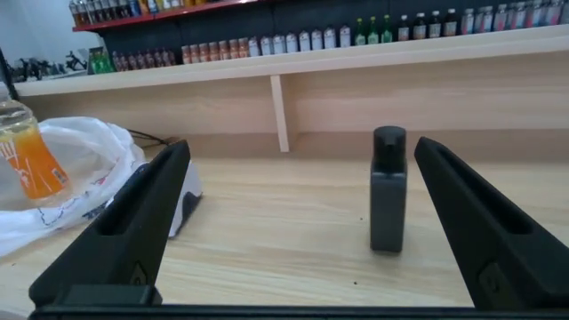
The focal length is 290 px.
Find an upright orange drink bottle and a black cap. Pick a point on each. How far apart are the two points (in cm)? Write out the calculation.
Upright orange drink bottle: at (27, 151), depth ≈ 49.4 cm
Black cap: at (389, 148), depth ≈ 27.9 cm
Difference across the image ≈ 53.7 cm
Depth difference = 49.4 - 27.9 = 21.5 cm
Straight-line distance = sqrt(difference across the image^2 + depth difference^2) = sqrt(53.7^2 + 21.5^2) = 57.8 cm
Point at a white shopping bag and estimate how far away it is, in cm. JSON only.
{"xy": [89, 146], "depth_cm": 60.2}
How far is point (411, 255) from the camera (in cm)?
32.8
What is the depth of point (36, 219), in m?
0.445
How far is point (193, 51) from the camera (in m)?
2.080
